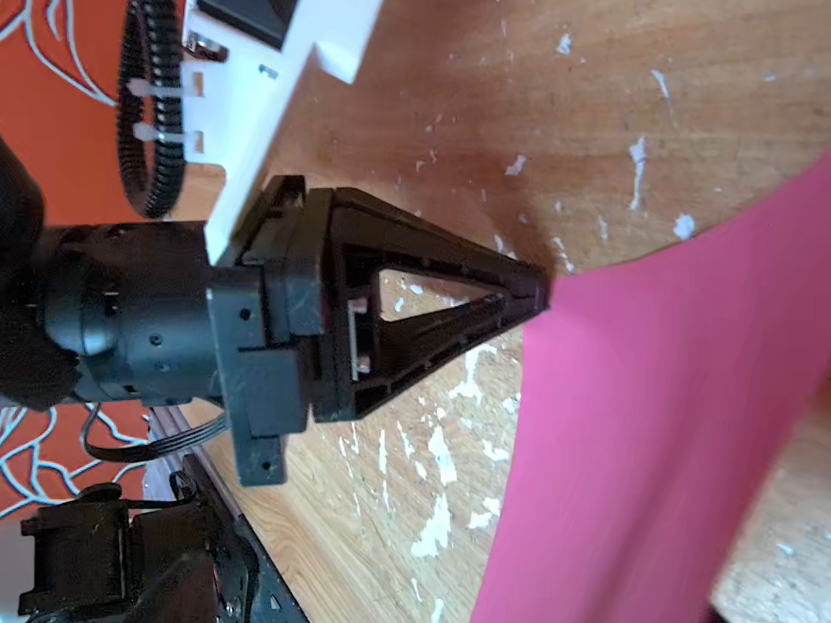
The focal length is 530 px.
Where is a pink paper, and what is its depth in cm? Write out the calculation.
Location: (679, 351)
Edges: (533, 323), (786, 437)
Apparent span = √((786 − 533)² + (437 − 323)²) = 277 px
True span ≈ 8.4 cm
Distance = focal length × true span / apparent span = 530 × 8.4 / 277 = 16.1 cm
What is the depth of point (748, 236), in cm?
14.3
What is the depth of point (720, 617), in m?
0.074
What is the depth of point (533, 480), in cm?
19.6
